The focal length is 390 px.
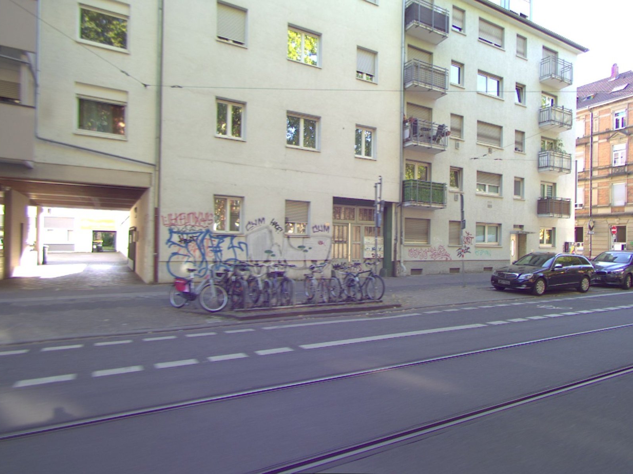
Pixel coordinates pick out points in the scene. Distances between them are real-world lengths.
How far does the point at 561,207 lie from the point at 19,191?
93.4ft

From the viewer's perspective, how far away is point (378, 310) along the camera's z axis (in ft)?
31.6

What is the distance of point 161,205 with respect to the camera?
44.2ft

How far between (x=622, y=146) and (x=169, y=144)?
40535mm

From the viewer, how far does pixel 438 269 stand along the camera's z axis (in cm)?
1981

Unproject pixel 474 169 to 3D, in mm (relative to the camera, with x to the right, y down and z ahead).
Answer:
(8792, -3614, 21276)

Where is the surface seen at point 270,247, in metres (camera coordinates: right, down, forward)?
(-1.79, 0.39, 15.30)

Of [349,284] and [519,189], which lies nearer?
[349,284]

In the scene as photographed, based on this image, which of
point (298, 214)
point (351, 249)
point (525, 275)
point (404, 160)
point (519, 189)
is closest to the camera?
point (525, 275)

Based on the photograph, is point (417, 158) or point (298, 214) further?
point (417, 158)

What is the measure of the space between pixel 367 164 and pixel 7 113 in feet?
40.7

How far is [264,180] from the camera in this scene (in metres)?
15.2

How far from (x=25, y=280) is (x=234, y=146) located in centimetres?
788

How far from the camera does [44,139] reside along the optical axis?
476 inches

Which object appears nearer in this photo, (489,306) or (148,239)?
(489,306)

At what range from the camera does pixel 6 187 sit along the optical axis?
14720mm

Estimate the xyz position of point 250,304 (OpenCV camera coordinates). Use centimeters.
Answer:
(-153, 150, 912)

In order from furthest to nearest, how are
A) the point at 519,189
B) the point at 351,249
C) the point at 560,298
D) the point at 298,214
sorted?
the point at 519,189 > the point at 351,249 > the point at 298,214 > the point at 560,298

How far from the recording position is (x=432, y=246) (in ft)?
64.3

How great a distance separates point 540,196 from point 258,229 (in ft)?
59.2

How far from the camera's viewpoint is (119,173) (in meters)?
13.0

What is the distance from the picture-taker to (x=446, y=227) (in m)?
20.2

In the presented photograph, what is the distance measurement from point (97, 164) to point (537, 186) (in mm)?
23642
